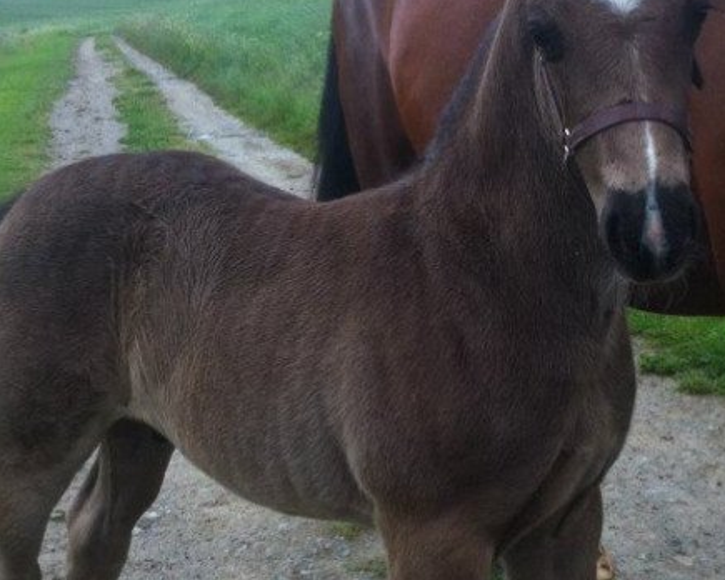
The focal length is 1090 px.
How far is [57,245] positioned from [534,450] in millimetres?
1336

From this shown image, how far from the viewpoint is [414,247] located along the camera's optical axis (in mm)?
2375

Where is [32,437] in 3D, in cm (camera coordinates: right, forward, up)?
(-83, 277, -37)

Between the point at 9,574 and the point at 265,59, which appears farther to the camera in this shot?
the point at 265,59

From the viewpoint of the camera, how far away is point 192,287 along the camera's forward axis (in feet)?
8.80

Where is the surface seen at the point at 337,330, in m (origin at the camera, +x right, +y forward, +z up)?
(-0.06, 2.42, -0.09)

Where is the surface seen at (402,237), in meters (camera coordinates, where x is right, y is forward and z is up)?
(0.09, 2.41, 0.12)

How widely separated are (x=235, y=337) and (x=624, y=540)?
210 cm

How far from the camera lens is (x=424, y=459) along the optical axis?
2.18 meters

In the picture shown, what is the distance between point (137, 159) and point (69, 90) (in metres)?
19.7

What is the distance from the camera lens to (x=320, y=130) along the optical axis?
209 inches

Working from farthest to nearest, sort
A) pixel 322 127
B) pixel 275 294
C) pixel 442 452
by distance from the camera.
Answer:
pixel 322 127 → pixel 275 294 → pixel 442 452

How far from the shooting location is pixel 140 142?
12.9 meters

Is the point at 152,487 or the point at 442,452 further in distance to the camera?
the point at 152,487

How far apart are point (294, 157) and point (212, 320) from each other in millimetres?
9369

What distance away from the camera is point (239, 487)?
2700 millimetres

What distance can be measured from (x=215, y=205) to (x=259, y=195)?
0.12m

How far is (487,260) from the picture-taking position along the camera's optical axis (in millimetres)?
2245

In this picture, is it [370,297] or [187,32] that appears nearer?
[370,297]

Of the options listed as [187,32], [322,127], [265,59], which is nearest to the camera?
[322,127]

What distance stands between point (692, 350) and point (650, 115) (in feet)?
12.6

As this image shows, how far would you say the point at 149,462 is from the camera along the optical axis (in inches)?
126

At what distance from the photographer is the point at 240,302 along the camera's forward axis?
8.56 feet
